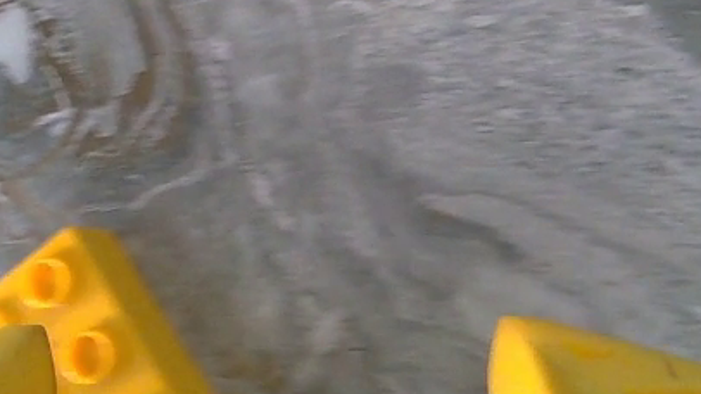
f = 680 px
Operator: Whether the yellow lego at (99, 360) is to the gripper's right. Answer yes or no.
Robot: no
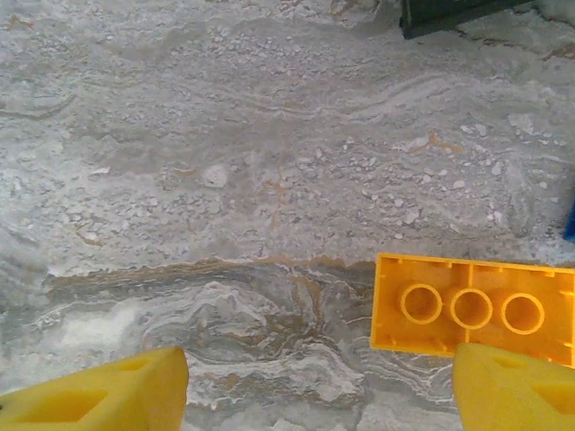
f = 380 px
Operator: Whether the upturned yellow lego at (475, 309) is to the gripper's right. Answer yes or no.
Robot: yes
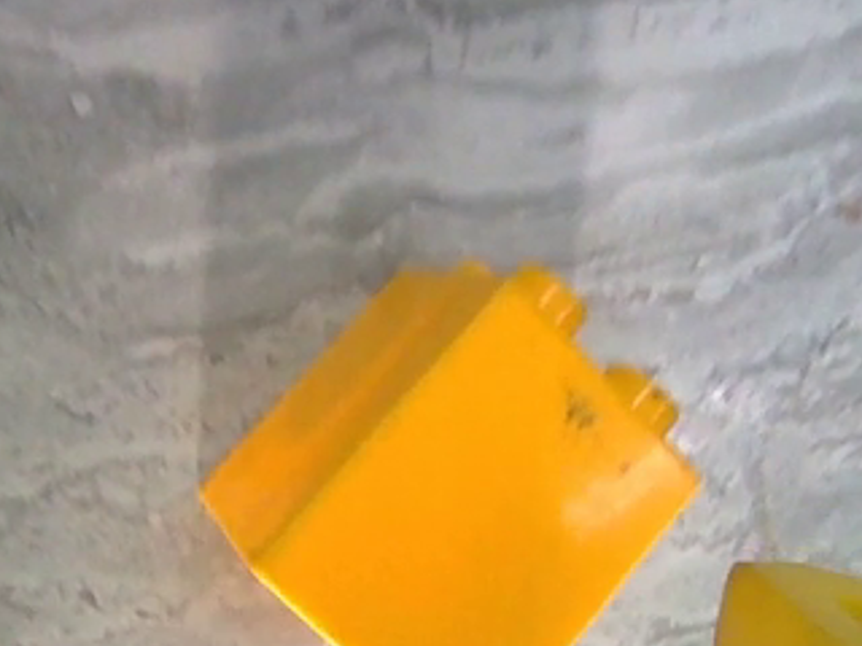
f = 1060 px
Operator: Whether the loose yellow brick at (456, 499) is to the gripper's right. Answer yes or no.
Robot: yes
